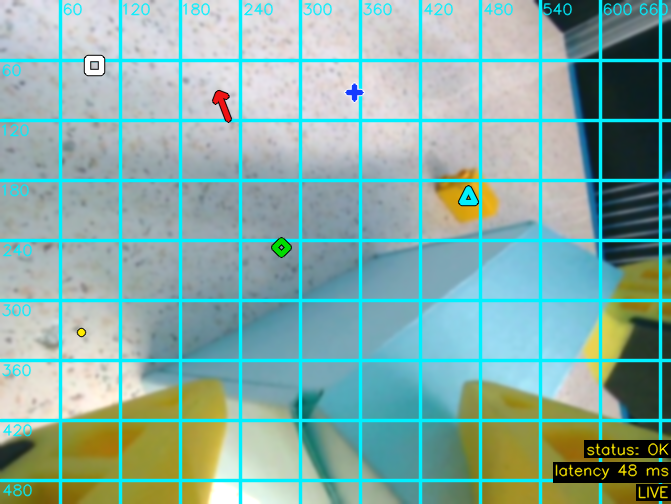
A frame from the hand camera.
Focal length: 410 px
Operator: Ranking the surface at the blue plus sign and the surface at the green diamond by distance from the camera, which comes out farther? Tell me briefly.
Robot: The surface at the blue plus sign is the farther one.
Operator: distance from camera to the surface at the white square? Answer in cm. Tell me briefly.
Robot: It's about 16.5 cm away.
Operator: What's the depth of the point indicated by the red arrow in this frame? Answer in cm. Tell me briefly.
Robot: About 20.2 cm.
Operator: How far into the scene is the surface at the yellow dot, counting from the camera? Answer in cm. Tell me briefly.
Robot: 14.8 cm.
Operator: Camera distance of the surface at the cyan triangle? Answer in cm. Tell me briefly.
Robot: Its depth is about 31.0 cm.
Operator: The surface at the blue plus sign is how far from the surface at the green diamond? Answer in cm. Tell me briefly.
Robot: It comes to 12.7 cm.
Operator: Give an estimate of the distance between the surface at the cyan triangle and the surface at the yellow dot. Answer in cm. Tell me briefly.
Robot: approx 26.3 cm
